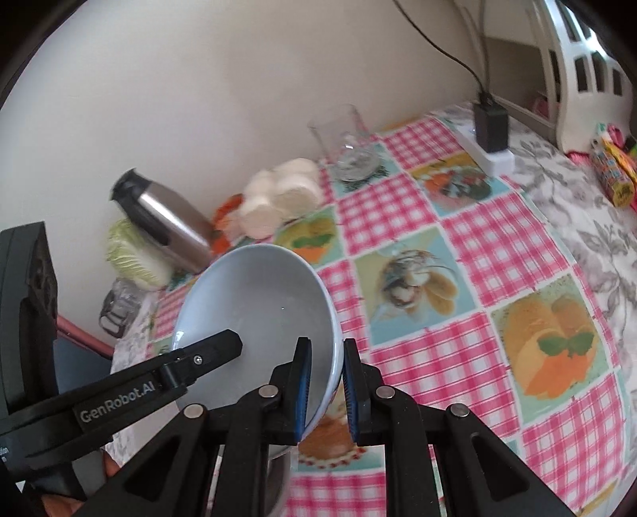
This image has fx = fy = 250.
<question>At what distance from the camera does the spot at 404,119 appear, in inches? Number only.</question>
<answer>17.3</answer>
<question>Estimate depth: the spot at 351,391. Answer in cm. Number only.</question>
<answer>7.9</answer>
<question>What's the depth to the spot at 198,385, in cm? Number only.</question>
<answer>13.3</answer>
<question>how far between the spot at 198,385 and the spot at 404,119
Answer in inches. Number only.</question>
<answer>23.1</answer>
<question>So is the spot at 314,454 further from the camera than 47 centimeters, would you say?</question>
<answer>Nope.</answer>
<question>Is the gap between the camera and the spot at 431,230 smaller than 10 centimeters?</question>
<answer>Nope.</answer>
